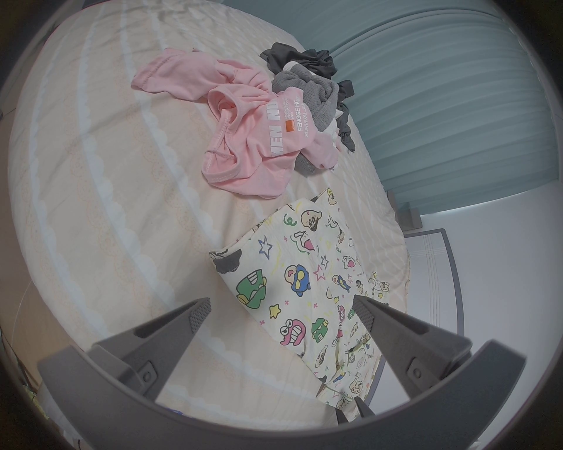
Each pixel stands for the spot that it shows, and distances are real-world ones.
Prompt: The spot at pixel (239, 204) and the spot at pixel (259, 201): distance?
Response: 1.3 inches

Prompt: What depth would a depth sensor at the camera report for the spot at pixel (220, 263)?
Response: 5.4 inches

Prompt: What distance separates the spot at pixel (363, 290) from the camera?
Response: 15.3 inches

